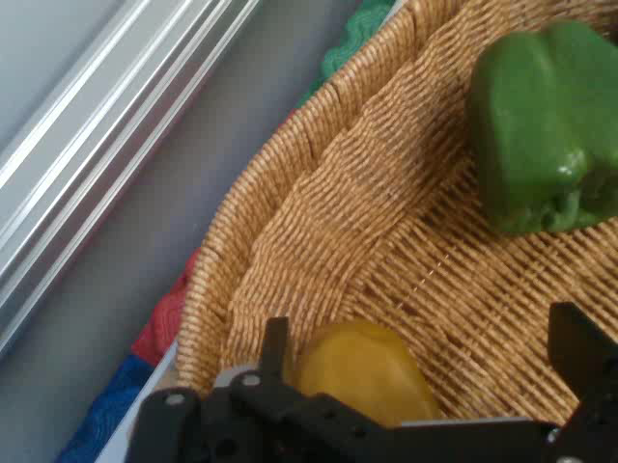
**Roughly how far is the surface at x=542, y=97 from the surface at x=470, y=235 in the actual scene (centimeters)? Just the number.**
7.0

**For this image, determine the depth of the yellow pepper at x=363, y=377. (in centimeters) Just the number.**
19.6

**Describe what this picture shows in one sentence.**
A black gripper reaches into a tan woven basket that has a green bell pepper and a rounded, dark yellow object in it, with a grey surface and a metal rail to the left.

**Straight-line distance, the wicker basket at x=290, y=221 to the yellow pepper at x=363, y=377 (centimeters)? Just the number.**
7.7

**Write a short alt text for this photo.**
A robot gripper over a woven basket holding a green pepper and a yellow item.

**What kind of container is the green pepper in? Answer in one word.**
Basket

